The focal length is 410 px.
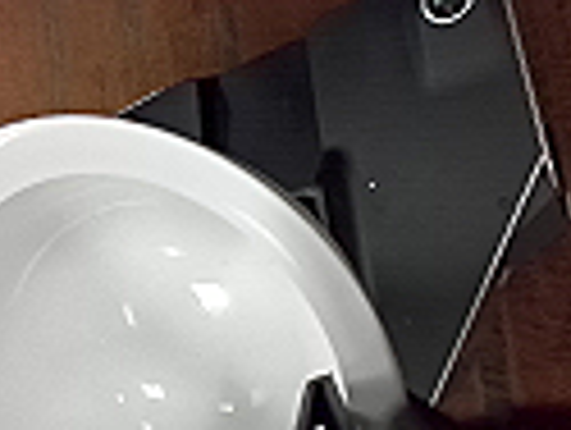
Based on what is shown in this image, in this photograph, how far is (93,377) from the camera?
0.17 m

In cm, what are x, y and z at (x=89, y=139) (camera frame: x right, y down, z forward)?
(-6.9, -2.6, 14.6)

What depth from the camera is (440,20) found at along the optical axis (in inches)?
17.34

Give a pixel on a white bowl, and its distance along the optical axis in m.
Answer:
[125, 299], 0.168 m

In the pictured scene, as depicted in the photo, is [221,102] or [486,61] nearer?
[486,61]

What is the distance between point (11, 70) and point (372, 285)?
1.42m

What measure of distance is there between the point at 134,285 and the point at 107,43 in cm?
112.6

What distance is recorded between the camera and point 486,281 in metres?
0.40

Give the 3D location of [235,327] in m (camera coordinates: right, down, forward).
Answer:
(-0.020, 0.045, 0.164)

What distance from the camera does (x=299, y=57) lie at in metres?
0.58

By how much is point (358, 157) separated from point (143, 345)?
1.184 ft

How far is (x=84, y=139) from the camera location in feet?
0.48

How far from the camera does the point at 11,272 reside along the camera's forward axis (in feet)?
0.54

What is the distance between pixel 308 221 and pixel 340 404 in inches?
2.31

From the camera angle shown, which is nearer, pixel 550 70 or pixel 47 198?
pixel 47 198

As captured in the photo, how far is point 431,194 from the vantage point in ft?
1.42

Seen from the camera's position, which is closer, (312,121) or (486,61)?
(486,61)

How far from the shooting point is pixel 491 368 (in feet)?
2.22
